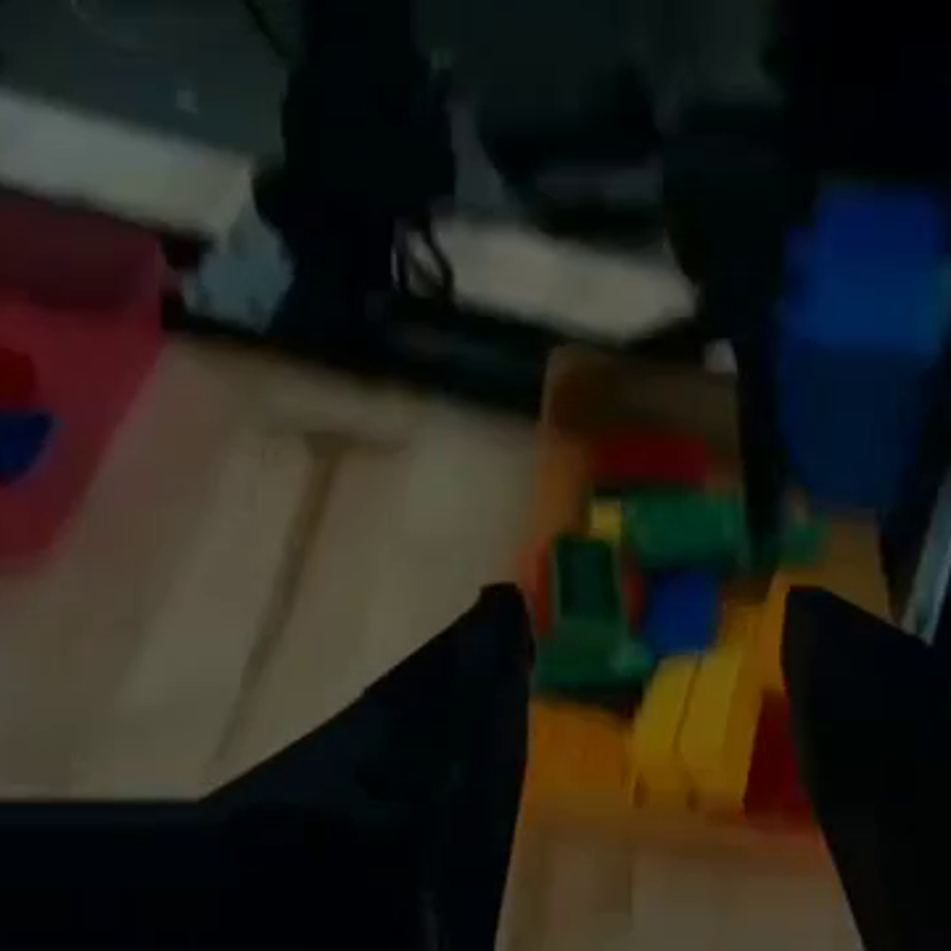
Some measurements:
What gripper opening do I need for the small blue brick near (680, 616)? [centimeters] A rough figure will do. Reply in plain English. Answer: Looks like 4 cm.
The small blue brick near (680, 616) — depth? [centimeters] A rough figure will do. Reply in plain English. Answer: 41 cm.
